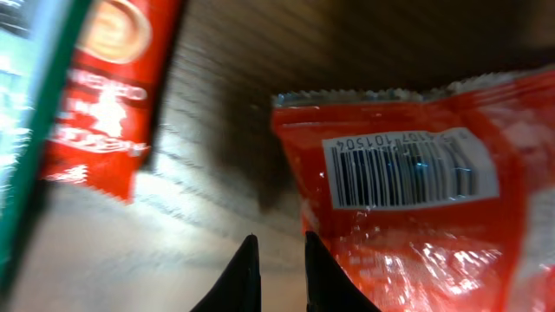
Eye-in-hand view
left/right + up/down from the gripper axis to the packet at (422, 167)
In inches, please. 1.9 in right, 1.1 in up
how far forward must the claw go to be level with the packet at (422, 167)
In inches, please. approx. 0.4 in
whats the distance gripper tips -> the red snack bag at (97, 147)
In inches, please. approx. 2.6 in
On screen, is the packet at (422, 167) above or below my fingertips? above
